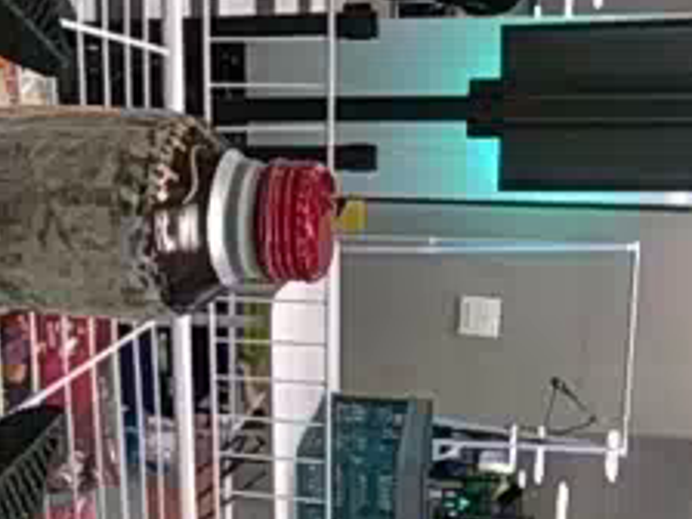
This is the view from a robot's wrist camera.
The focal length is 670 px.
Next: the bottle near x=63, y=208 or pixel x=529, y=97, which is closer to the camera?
bottle near x=63, y=208
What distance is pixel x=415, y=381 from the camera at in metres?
2.16
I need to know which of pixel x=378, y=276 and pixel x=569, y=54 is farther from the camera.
pixel x=378, y=276
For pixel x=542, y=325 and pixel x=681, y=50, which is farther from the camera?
pixel x=542, y=325
